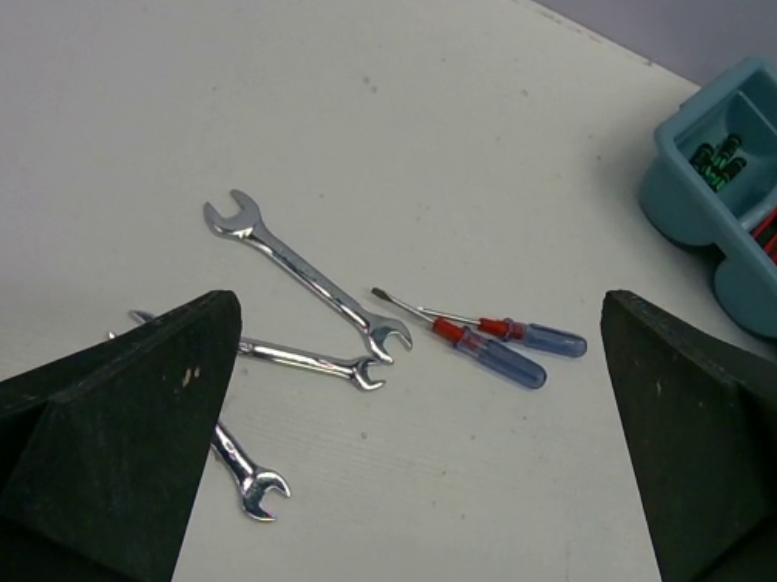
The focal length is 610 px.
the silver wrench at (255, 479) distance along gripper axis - 3.7 cm
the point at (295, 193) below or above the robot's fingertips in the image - above
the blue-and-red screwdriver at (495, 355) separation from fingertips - 34.0 cm
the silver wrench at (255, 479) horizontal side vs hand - left
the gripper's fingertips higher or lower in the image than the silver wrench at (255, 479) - higher
